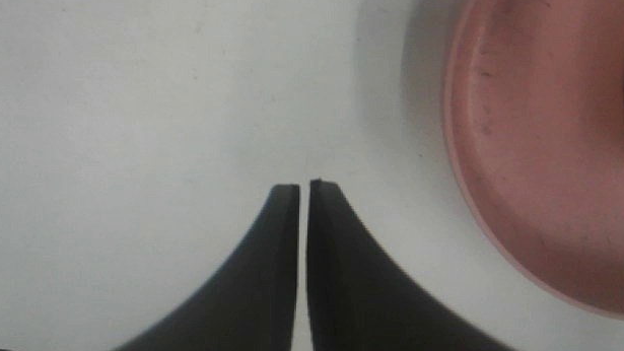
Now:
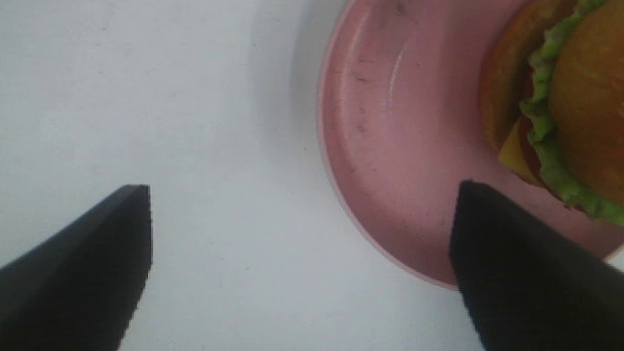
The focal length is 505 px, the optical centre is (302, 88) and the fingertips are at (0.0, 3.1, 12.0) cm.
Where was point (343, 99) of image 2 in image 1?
[469, 98]
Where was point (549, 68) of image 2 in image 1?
out of view
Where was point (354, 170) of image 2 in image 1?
[481, 179]
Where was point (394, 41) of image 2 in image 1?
[522, 27]
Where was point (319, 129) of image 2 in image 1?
[446, 135]
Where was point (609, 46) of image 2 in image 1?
out of view
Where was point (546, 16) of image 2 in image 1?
out of view
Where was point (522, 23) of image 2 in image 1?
out of view
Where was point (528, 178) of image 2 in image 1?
out of view
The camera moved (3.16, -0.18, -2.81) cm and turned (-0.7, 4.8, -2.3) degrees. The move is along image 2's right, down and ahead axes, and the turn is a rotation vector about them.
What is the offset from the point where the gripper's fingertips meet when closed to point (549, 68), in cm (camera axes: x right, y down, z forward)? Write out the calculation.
Match in image 1: out of view, so can't triangulate
Depth by eye ≈ 23.4 cm
Right of the camera = (x − centre x) × depth / focal length = (549 − 302) × 23.4 / 505 = 11.4 cm
Down from the camera = (y − centre y) × depth / focal length = (68 − 88) × 23.4 / 505 = -0.9 cm
From the fingertips = (right, down, depth) − fingertips = (11.4, -0.9, 23.4) − (0.0, 3.1, 12.0) = (11.4, -4.0, 11.4) cm
Between the fingers? no
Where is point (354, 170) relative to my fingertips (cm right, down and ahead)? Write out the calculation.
Match in image 1: (481, 179)
Lens distortion: small
Corrected for the turn = (481, 179) rotated by (0.7, -4.8, 2.3) degrees = (431, 177)
Disparity in x = 431 − 354 = 77 px
Pixels from centre = 431 − 302 = 129 px
Depth = (focal length × move right − pixels from centre × move ahead) / disparity = (505 × 3.16 − 129 × (-2.81)) / 77 = (1595.8 − (-362.49)) / 77 = 1958.29 / 77 = 25.4 cm
Right of the camera = (x − centre x) × depth / focal length = (354 − 302) × 25.4 / 505 = 2.6 cm
Down from the camera = (y − centre y) × depth / focal length = (170 − 88) × 25.4 / 505 = 4.1 cm
From the fingertips = (right, down, depth) − fingertips = (2.6, 4.1, 25.4) − (0.0, 3.1, 12.0) = (2.6, 1.0, 13.4) cm
Between the fingers? no
